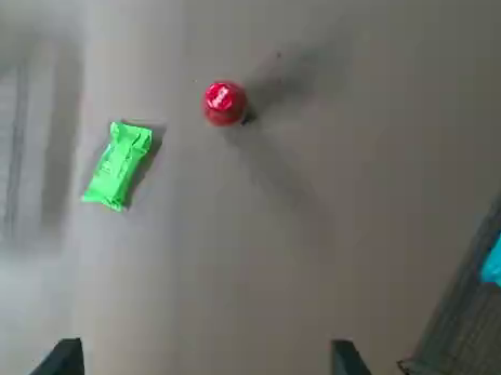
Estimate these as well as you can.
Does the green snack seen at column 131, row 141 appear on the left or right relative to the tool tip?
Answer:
Left, judging by the image.
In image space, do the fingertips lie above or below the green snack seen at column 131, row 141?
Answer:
In the photo, the fingertips are below the green snack seen at column 131, row 141.
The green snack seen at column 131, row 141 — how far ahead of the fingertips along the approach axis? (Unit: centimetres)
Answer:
The green snack seen at column 131, row 141: 42.0 centimetres.
